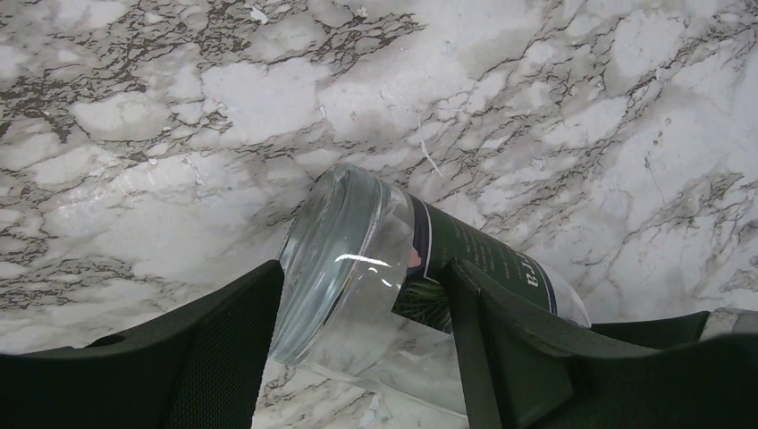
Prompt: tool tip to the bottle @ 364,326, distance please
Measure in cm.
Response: I'd put it at 2.2 centimetres.

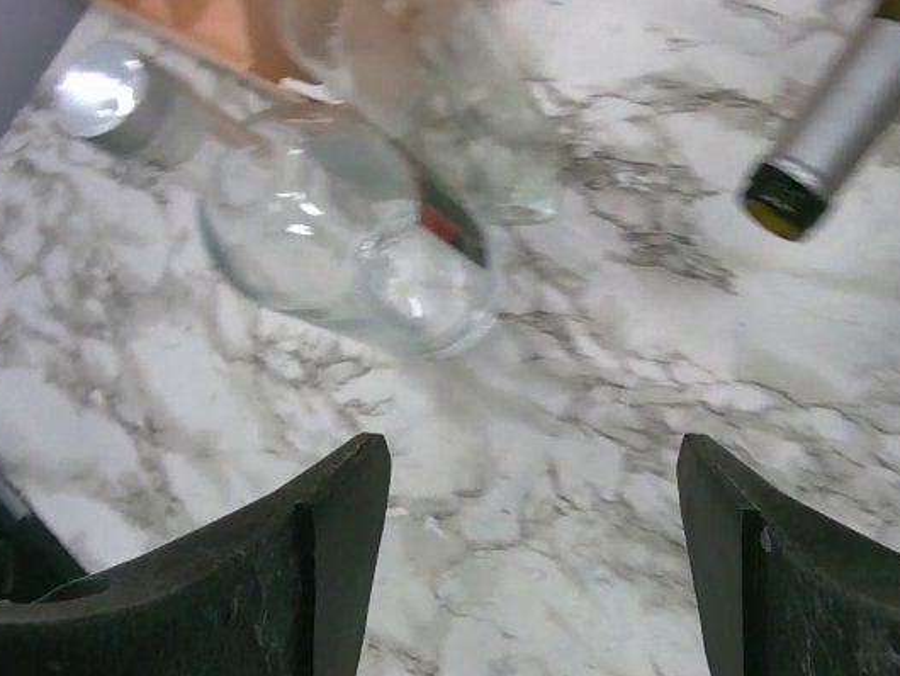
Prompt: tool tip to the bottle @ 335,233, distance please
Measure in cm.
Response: I'd put it at 18.3 centimetres.

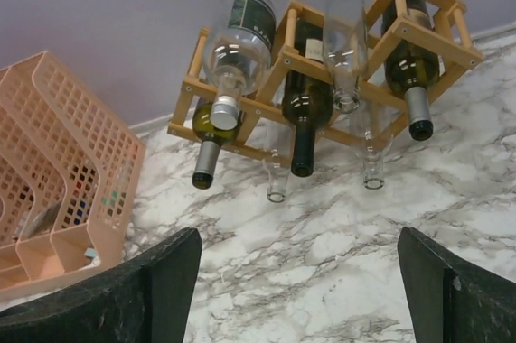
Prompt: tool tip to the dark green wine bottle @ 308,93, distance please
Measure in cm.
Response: I'd put it at 41.5 centimetres.

